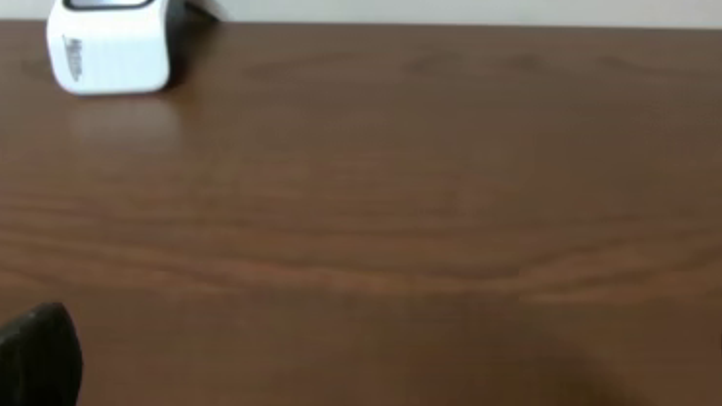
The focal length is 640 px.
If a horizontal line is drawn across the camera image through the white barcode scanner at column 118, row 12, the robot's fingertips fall below it.
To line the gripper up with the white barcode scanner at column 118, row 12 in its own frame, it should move 20 cm to the left and 5 cm down.
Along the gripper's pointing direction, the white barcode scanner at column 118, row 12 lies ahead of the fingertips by 39 cm.
